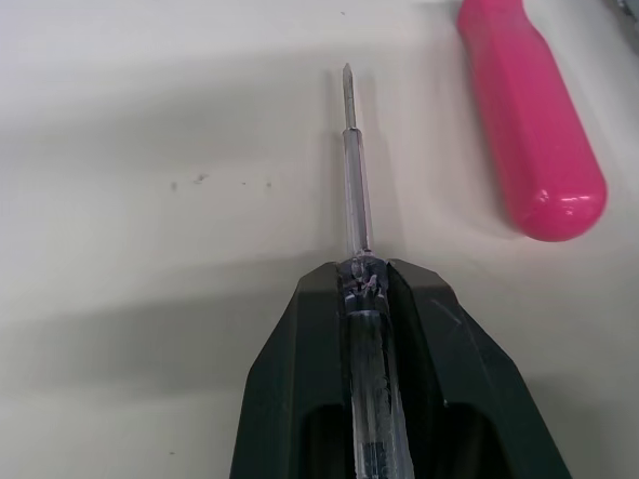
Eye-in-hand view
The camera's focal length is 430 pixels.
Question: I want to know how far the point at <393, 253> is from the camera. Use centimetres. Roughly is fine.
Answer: 10 cm.

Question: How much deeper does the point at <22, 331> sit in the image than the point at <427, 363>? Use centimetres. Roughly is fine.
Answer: 3 cm.

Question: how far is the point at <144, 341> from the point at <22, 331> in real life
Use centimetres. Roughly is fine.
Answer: 3 cm.

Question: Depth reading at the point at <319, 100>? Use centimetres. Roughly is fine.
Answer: 12 cm.

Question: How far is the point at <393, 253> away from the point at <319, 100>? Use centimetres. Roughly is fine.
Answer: 5 cm.

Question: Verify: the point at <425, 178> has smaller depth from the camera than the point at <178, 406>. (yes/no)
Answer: No.

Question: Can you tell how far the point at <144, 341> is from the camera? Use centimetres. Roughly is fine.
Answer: 10 cm.

